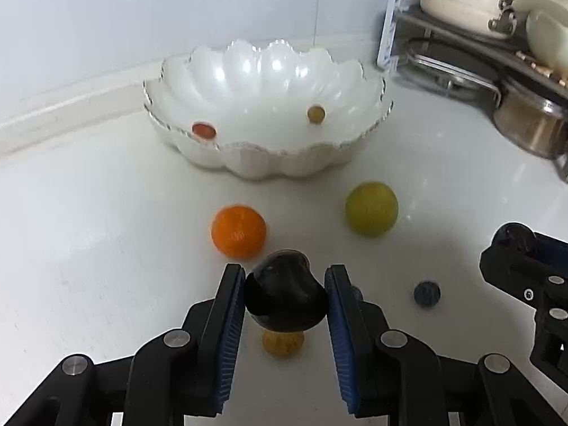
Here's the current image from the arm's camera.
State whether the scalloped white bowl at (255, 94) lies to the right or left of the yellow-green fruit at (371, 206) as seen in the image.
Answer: Left.
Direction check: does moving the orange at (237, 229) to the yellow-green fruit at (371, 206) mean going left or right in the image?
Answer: Right.
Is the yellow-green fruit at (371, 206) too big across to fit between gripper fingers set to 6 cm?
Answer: No.
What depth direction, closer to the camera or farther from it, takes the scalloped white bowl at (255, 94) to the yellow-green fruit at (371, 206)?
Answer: Closer.
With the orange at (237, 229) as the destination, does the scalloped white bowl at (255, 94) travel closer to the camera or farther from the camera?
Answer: Closer.
